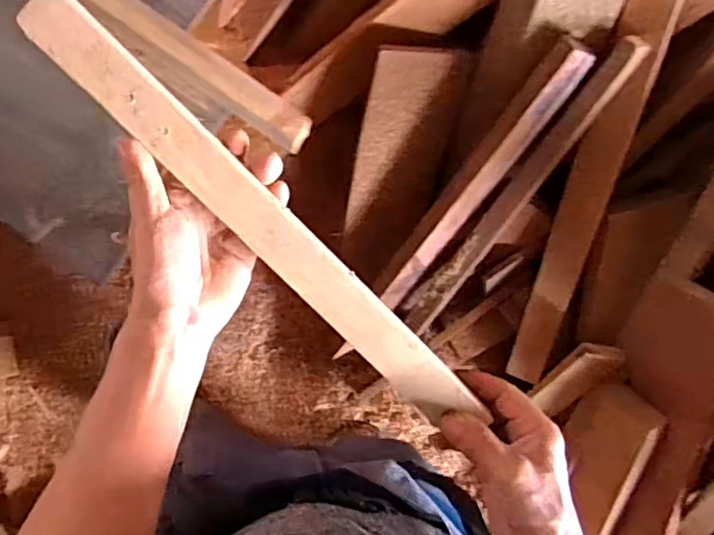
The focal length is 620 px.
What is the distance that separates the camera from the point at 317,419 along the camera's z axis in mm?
1314

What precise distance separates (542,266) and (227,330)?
25.83 inches

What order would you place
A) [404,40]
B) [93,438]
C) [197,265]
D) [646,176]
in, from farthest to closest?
[646,176]
[404,40]
[197,265]
[93,438]

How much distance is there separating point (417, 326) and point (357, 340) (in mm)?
754

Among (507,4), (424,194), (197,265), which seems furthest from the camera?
(424,194)

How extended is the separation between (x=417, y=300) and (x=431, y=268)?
0.285 ft

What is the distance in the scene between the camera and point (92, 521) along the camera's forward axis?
1.173 feet

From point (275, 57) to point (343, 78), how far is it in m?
0.136

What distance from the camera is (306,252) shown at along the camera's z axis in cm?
44.1

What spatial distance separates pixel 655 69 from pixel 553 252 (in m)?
0.328

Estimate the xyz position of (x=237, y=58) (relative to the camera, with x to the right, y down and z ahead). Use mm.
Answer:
(-227, -392, 1153)

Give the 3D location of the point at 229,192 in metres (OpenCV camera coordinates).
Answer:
(-0.089, -0.052, 0.423)

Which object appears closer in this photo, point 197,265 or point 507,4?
point 197,265

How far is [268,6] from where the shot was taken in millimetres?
1075

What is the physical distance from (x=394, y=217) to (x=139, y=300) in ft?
2.743

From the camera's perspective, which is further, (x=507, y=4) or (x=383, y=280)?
(x=383, y=280)

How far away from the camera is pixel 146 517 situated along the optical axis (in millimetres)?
388

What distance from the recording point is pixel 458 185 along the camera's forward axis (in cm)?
106.1

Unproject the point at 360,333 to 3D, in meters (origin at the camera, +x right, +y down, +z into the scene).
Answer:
(0.002, 0.049, 0.457)

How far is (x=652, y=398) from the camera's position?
1110 millimetres

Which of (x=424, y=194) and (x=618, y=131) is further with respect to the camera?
(x=424, y=194)

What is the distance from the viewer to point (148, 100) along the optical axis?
403mm

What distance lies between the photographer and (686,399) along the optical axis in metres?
1.044
